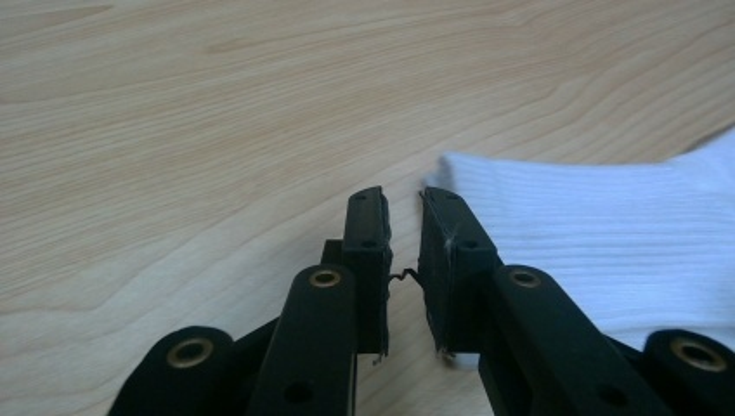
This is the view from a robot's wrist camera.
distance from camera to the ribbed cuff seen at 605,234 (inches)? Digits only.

5.8

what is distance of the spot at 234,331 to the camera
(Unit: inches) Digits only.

4.8

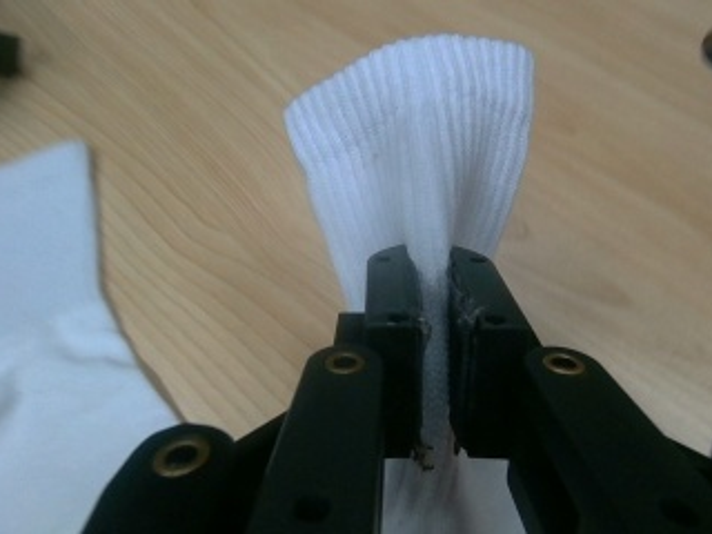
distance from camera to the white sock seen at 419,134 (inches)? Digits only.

4.1

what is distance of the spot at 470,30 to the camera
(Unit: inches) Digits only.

10.9

